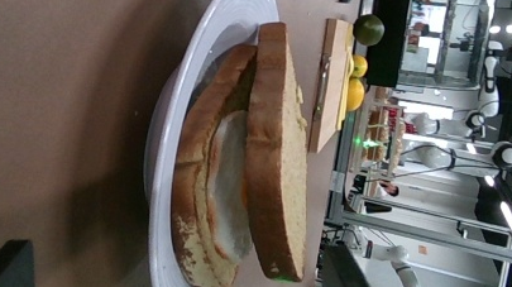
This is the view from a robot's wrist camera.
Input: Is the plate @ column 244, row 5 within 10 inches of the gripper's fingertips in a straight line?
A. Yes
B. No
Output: A
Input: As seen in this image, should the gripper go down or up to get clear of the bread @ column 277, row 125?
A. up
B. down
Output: B
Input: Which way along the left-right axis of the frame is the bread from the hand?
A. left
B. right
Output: B
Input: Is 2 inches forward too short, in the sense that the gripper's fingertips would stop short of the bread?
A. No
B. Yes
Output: B
